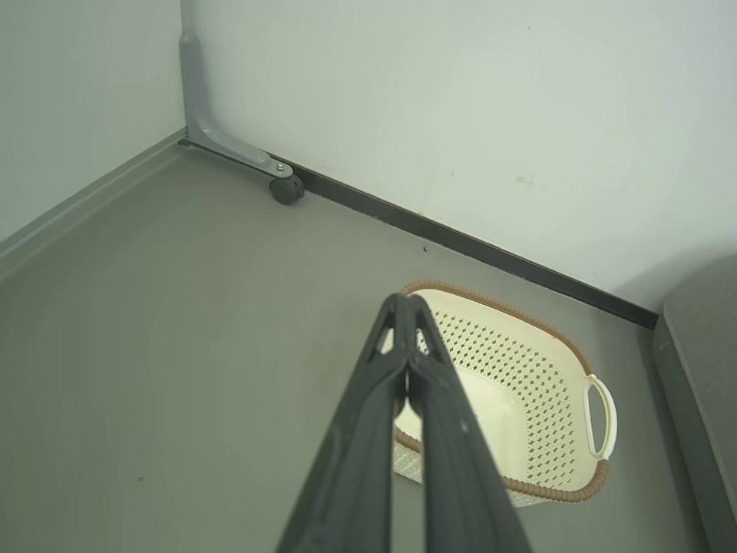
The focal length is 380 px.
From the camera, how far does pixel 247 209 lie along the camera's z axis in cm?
71.7

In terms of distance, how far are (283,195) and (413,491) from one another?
56.0 cm

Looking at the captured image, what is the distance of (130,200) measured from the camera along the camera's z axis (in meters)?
0.66

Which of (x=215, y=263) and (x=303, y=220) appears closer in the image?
(x=215, y=263)

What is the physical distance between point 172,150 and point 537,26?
65.3 cm

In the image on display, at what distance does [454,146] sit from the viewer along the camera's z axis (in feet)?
2.12

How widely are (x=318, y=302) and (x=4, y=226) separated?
402mm

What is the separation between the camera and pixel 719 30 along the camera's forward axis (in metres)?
0.43

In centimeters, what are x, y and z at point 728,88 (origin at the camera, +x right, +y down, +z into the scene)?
(50.6, -26.7, 46.4)

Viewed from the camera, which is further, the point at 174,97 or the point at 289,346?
the point at 174,97

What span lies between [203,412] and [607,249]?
2.419 feet

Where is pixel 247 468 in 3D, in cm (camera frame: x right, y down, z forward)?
(-14.0, 22.4, 43.0)

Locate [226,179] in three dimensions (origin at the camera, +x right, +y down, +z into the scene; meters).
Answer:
(-0.278, -0.191, 0.761)

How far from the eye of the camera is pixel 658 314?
0.73 m

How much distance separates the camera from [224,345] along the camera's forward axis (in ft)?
1.73

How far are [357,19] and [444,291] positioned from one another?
1.413 ft

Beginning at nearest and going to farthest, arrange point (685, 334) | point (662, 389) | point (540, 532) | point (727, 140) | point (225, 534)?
point (225, 534) < point (540, 532) < point (727, 140) < point (685, 334) < point (662, 389)

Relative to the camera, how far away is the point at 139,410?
447 millimetres

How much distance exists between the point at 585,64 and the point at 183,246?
67.3 centimetres

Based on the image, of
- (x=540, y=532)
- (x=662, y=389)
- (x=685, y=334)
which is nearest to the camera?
(x=540, y=532)

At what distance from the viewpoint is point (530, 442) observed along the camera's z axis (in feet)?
1.66

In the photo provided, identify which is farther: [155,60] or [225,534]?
[155,60]

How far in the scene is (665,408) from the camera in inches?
24.59
